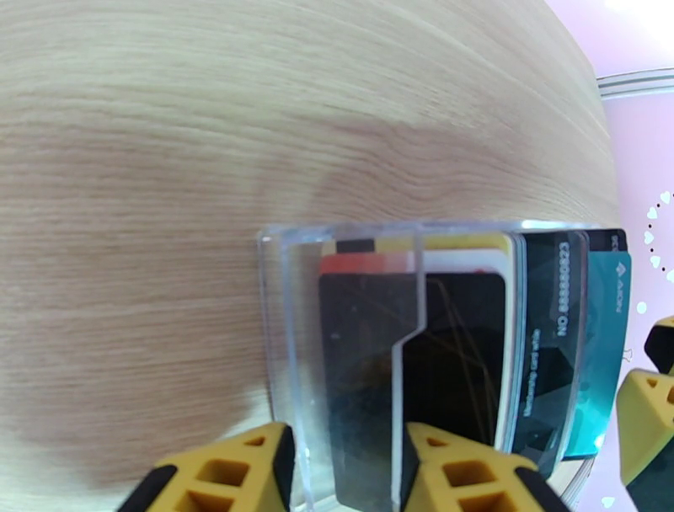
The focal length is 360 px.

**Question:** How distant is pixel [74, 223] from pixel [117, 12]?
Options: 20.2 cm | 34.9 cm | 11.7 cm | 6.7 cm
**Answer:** 6.7 cm

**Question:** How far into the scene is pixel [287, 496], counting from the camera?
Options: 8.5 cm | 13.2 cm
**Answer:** 8.5 cm

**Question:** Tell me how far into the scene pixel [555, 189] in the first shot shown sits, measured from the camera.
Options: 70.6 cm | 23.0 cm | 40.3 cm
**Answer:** 23.0 cm

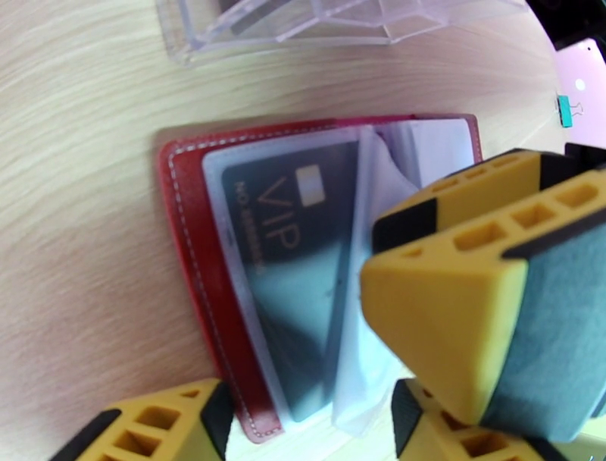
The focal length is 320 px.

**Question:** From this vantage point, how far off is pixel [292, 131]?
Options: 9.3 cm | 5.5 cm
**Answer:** 9.3 cm

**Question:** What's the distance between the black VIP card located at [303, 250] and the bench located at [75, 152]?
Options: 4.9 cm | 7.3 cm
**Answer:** 7.3 cm

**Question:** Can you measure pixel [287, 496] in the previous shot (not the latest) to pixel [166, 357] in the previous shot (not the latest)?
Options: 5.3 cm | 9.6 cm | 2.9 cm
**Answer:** 5.3 cm

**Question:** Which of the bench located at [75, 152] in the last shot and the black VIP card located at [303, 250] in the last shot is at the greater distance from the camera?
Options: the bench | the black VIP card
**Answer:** the black VIP card

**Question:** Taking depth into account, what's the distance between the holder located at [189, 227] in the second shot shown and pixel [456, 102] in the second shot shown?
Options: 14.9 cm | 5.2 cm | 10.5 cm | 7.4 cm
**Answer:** 14.9 cm

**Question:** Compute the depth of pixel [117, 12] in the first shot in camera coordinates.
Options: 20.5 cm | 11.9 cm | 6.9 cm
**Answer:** 6.9 cm

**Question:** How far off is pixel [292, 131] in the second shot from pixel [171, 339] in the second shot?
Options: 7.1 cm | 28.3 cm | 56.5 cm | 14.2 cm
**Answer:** 7.1 cm

